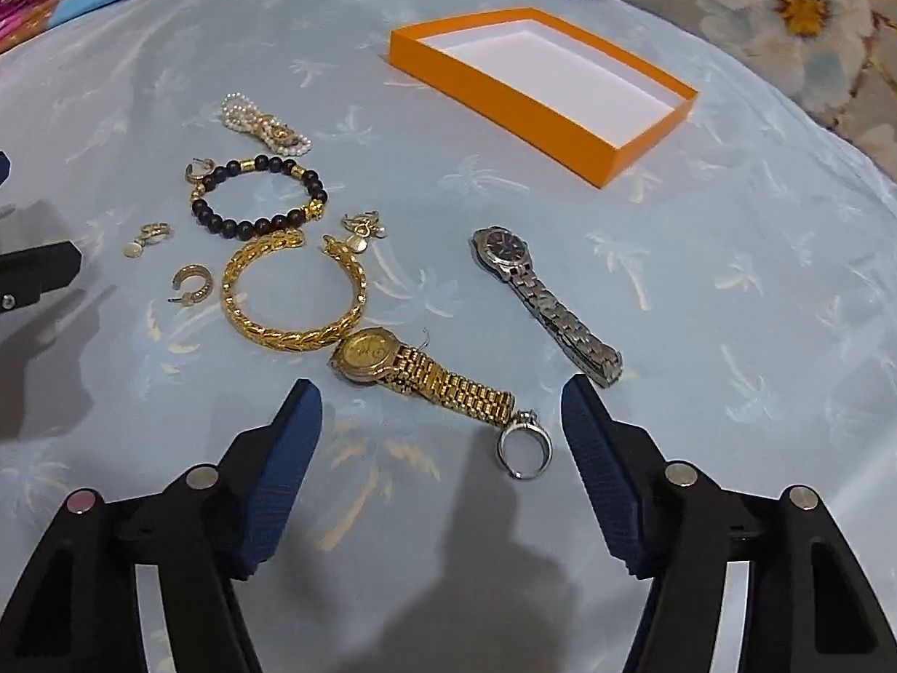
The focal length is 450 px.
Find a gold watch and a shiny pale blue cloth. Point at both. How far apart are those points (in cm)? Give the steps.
Gold watch: at (370, 355), depth ≈ 15.5 cm
Shiny pale blue cloth: at (775, 295), depth ≈ 23.6 cm
Gap across the image ≈ 24.1 cm
Depth gap = 23.6 - 15.5 = 8.1 cm
Total distance = √(gap across the image² + depth gap²) = √(24.1² + 8.1²) = 25.4 cm
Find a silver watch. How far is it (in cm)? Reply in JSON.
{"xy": [500, 249], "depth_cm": 20.6}
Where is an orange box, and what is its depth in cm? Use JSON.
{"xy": [580, 99], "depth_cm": 35.7}
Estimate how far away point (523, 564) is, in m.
0.12
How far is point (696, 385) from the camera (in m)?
0.18
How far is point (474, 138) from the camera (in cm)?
28.3
